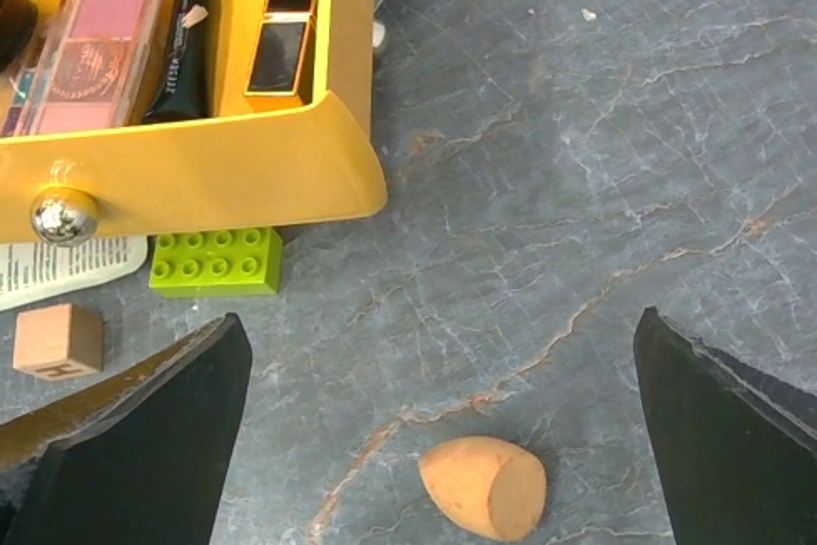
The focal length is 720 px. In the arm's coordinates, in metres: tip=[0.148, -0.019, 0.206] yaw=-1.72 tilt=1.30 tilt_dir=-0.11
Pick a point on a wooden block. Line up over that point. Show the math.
Wooden block: pixel (59, 338)
Going straight down, the gripper lands at: (505, 446)
Offset right in the picture ≈ -0.220 m
Offset up in the picture ≈ 0.057 m
Picture right, in the arm's axes = (cos(yaw), sin(yaw)) = (cos(-1.72), sin(-1.72)) = (-0.149, -0.989)
Picture up, in the arm's axes = (-sin(yaw), cos(yaw)) = (0.989, -0.149)
Move = offset right × picture right + offset up × picture up = -0.220 × (-0.149, -0.989) + 0.057 × (0.989, -0.149) = (0.089, 0.209) m
Target = tip + move = (0.148, -0.019) + (0.089, 0.209) = (0.237, 0.190) m
Distance to move = √(0.089² + 0.209²) = 0.227 m
Lined up before moving (within 0.02 m)? 0.227 ≥ 0.02, so no
